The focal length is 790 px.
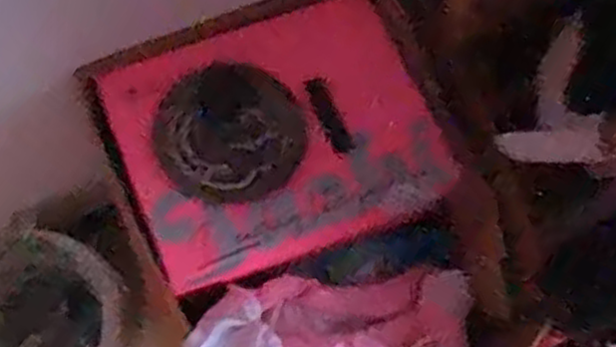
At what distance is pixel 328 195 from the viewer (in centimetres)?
74.1

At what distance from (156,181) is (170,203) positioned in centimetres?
2.5

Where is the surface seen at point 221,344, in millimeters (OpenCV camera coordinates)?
(-78, 155, 707)

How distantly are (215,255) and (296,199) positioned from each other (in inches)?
3.62

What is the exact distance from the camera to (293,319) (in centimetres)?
76.5

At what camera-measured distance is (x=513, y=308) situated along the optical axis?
0.792m

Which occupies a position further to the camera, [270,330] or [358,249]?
[358,249]

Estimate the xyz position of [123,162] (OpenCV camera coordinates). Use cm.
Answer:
(-17.3, -1.1, 72.7)

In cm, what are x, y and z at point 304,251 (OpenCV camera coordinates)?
(-0.4, 7.6, 76.1)

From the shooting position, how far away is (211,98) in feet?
2.516

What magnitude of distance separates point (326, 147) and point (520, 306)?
24.8cm

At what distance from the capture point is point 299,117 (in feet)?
2.516

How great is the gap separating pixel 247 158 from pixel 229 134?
0.031 m

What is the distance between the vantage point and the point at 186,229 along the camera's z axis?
718mm

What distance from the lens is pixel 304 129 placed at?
0.761m

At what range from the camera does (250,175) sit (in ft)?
2.433

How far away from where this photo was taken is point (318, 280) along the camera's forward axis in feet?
2.584

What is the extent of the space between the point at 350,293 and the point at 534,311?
0.179m

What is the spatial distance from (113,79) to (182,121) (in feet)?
0.258
